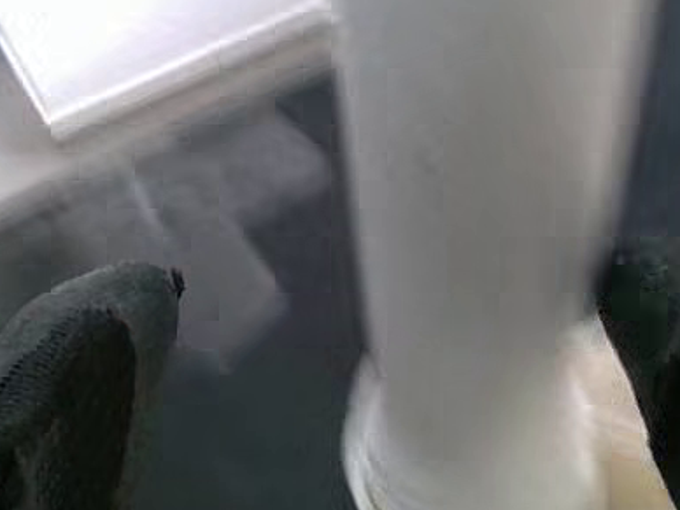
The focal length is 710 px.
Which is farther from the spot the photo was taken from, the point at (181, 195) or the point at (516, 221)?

The point at (181, 195).

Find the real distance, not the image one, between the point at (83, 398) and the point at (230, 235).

Approximately 20.0 centimeters.

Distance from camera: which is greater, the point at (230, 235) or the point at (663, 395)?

The point at (230, 235).

